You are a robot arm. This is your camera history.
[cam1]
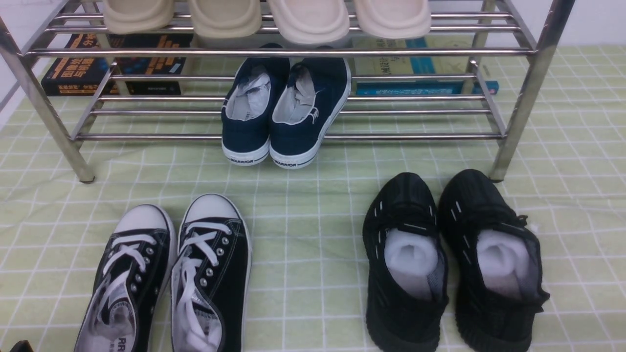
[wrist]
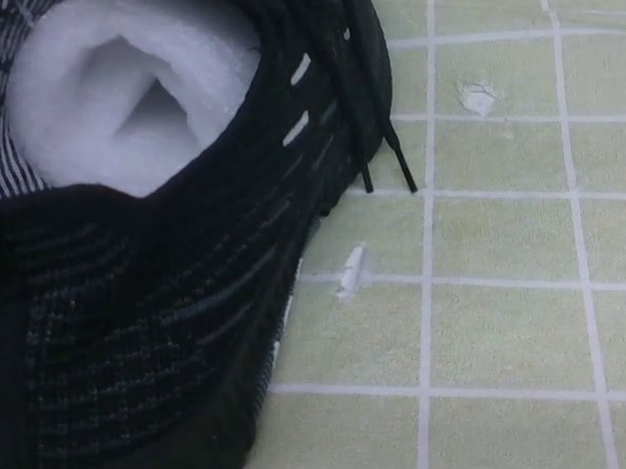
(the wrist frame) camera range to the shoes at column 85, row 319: 200 millimeters.
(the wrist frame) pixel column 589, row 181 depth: 311 millimeters.
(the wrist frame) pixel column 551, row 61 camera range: 358 millimeters.
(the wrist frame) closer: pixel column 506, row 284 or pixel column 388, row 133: Pixel column 506, row 284.
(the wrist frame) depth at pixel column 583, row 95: 343 millimeters.
